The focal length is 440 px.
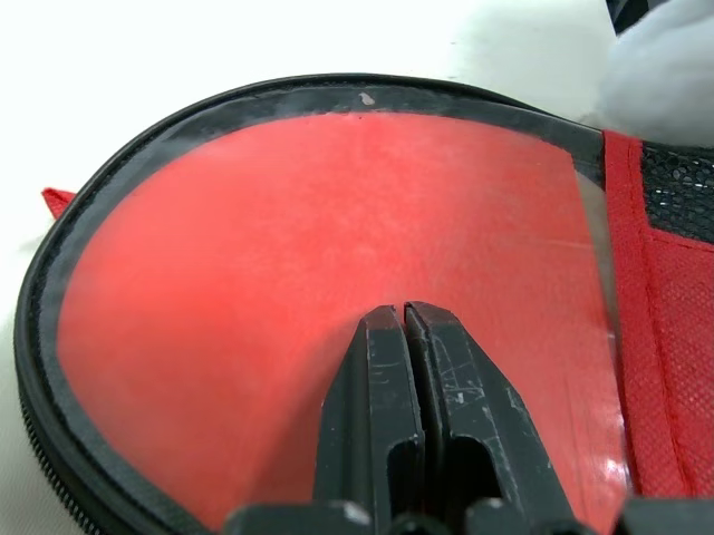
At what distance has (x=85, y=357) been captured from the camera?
0.095 meters

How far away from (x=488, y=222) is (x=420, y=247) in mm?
22

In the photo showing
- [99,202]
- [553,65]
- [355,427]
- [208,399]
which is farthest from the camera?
[553,65]

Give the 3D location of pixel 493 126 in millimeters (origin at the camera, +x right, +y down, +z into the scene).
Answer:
(47, -50, 150)

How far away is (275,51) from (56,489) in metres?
0.202

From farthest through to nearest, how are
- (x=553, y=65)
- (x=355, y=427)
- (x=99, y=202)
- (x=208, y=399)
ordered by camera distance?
1. (x=553, y=65)
2. (x=99, y=202)
3. (x=208, y=399)
4. (x=355, y=427)

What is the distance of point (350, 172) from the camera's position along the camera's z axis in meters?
0.136

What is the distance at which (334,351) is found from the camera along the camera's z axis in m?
0.099

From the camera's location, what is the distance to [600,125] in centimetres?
18.2

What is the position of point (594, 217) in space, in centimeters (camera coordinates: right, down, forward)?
(6.8, -1.5, 12.4)

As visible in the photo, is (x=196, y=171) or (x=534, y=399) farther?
(x=196, y=171)

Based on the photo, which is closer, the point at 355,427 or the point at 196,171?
the point at 355,427

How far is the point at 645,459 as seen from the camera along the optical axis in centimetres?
8.4

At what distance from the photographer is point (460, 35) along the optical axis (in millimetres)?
236

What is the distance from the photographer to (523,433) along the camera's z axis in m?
0.060

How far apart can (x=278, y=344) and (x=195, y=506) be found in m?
0.035

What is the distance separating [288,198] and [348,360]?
2.62 inches

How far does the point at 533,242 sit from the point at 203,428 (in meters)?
0.094

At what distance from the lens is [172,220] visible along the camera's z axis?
0.121 metres

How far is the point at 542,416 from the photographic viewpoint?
9.1 centimetres

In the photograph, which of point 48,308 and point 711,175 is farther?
point 711,175

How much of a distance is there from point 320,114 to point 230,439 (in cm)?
11.1

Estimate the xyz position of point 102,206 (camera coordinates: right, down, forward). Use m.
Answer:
(-0.071, -0.018, 0.120)
